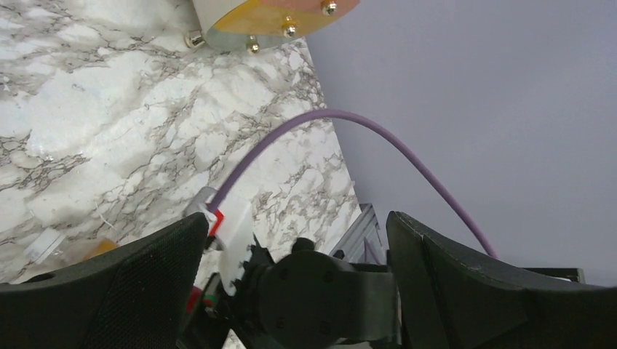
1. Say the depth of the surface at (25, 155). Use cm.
~31.8 centimetres
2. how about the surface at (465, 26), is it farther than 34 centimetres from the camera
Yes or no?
yes
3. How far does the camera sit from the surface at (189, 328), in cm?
~22.3 centimetres
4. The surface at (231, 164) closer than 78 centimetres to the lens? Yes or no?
yes
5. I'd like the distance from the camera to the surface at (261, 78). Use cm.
~61.9 centimetres
